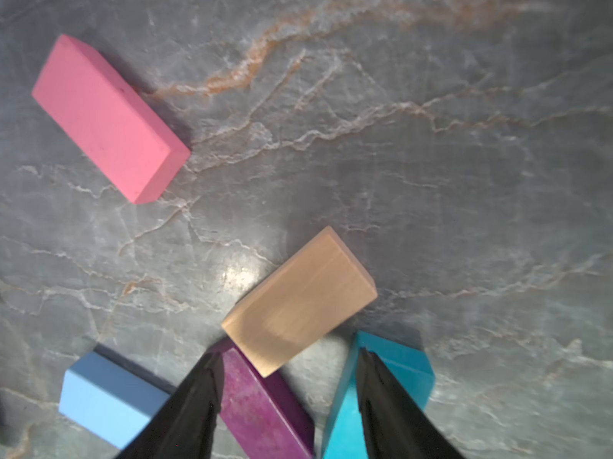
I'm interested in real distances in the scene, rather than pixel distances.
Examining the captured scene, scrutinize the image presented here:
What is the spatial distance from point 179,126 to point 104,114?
0.089 feet

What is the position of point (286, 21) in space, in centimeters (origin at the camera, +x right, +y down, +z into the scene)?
(-0.8, -7.3, 9.5)

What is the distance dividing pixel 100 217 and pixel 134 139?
0.051m

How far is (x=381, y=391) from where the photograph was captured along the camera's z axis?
8.0 centimetres

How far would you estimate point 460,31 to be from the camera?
9.0 centimetres

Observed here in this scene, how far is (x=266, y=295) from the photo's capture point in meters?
0.103

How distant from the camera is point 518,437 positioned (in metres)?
0.118

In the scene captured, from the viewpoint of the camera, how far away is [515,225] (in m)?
0.101

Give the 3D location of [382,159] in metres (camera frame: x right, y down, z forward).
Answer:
(0.029, -0.025, 0.101)

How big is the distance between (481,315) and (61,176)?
7.80 inches

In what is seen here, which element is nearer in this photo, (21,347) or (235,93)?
(235,93)

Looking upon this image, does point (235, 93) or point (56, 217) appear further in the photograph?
point (56, 217)

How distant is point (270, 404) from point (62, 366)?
5.15 inches

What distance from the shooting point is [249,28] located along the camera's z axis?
0.316 feet

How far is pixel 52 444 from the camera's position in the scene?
0.156m

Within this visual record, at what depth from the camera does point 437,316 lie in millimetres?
111

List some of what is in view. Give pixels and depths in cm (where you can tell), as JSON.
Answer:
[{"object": "dark purple brick", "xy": [263, 406], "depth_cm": 11.3}, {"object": "teal brick", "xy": [399, 369]}]
